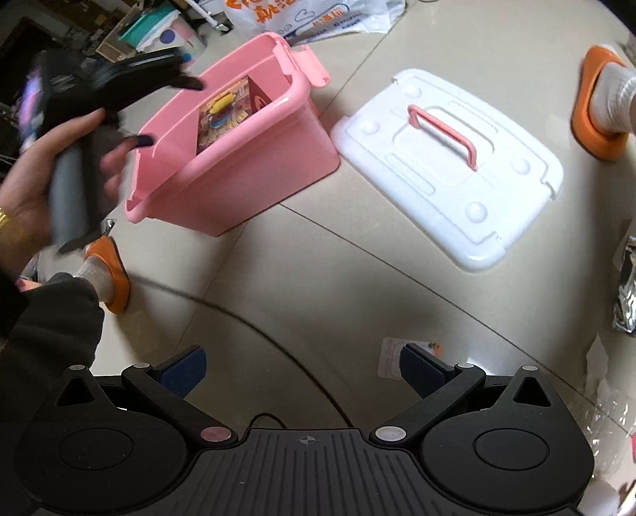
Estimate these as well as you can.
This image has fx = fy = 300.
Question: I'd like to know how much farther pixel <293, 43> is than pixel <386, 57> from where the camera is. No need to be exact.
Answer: 0.11 m.

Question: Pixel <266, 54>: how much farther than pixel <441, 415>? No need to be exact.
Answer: 0.26 m.

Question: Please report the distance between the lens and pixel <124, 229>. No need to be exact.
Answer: 0.64 m.

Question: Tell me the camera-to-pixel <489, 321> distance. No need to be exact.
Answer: 0.27 m.

